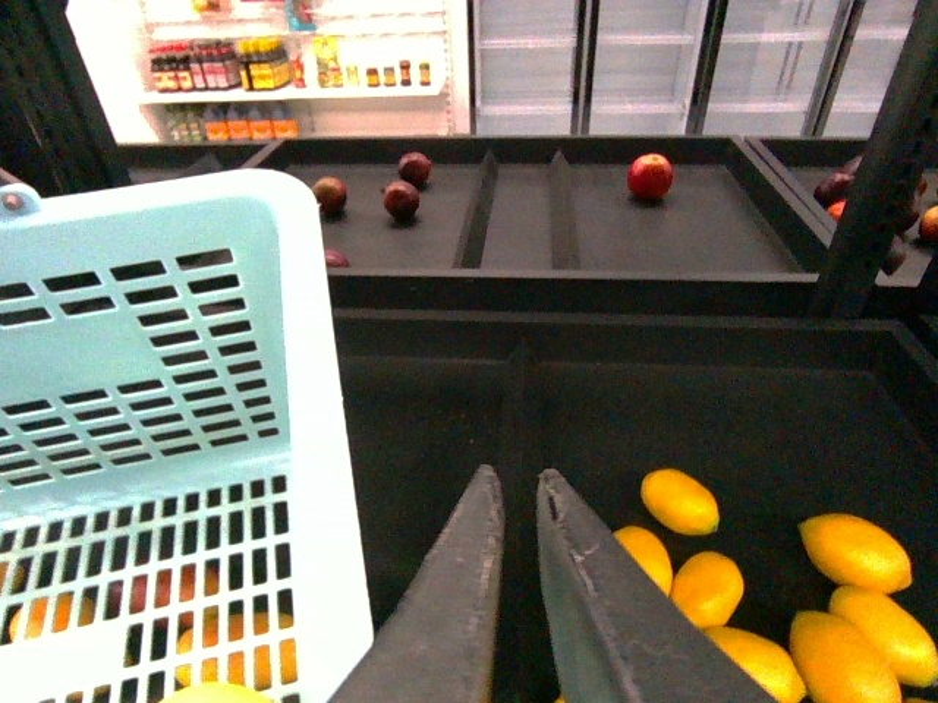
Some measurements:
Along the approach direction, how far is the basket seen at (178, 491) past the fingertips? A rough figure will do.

0.20 m

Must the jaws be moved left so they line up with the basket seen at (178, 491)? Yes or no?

yes

